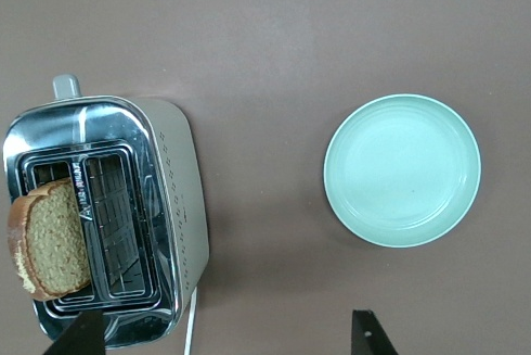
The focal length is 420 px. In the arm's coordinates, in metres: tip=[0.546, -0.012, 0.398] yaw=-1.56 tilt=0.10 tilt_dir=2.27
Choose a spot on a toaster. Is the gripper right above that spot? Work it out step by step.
Toaster: pixel (171, 210)
Spot straight below the gripper: (270, 161)
Gap right in the picture ≈ -0.091 m
Gap up in the picture ≈ -0.023 m
Picture right, in the arm's axes = (cos(yaw), sin(yaw)) = (cos(-1.56), sin(-1.56)) = (0.011, -1.000)
Picture up, in the arm's axes = (-sin(yaw), cos(yaw)) = (1.000, 0.011)
Move = gap right * picture right + gap up * picture up = -0.091 * (0.011, -1.000) + (-0.023) * (1.000, 0.011) = (-0.024, 0.091) m
Target = tip + move = (0.546, -0.012) + (-0.024, 0.091) = (0.522, 0.079) m
Distance to move = sqrt((-0.024)^2 + 0.091^2) = 0.094 m
Lined up (within 0.02 m)? 0.094 >= 0.02, so no
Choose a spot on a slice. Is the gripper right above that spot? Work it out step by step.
Slice: pixel (52, 241)
Spot straight below the gripper: (270, 161)
Gap right in the picture ≈ -0.194 m
Gap up in the picture ≈ -0.043 m
Picture right, in the arm's axes = (cos(yaw), sin(yaw)) = (cos(-1.56), sin(-1.56)) = (0.011, -1.000)
Picture up, in the arm's axes = (-sin(yaw), cos(yaw)) = (1.000, 0.011)
Move = gap right * picture right + gap up * picture up = -0.194 * (0.011, -1.000) + (-0.043) * (1.000, 0.011) = (-0.045, 0.194) m
Target = tip + move = (0.546, -0.012) + (-0.045, 0.194) = (0.501, 0.182) m
Distance to move = sqrt((-0.045)^2 + 0.194^2) = 0.199 m
Lined up (within 0.02 m)? 0.199 >= 0.02, so no
